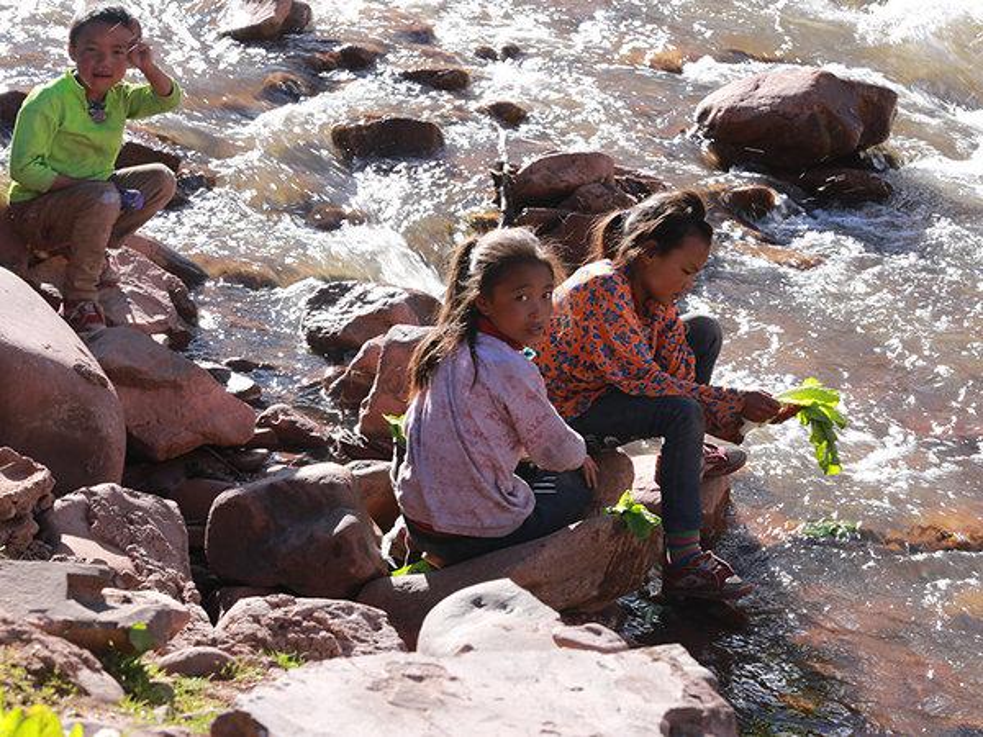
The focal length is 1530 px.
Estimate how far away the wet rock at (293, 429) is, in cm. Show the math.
Endpoints: (263, 410), (321, 448)
Real size ≈ 27.0 cm
Apparent size = sqrt((321 - 263)^2 + (448 - 410)^2) = 69 px
Distance = focal length * real size / apparent size = 1530 * 27.0 / 69 = 598.7 cm
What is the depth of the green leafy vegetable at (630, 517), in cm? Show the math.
Endpoints: (617, 500), (652, 532)
Real size ≈ 14.3 cm
Apparent size = sqrt((652 - 617)^2 + (532 - 500)^2) = 47 px
Distance = focal length * real size / apparent size = 1530 * 14.3 / 47 = 465.5 cm
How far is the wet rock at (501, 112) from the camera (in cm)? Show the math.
Endpoints: (479, 110), (528, 119)
Real size ≈ 34.2 cm
Apparent size = sqrt((528 - 479)^2 + (119 - 110)^2) = 50 px
Distance = focal length * real size / apparent size = 1530 * 34.2 / 50 = 1046.5 cm
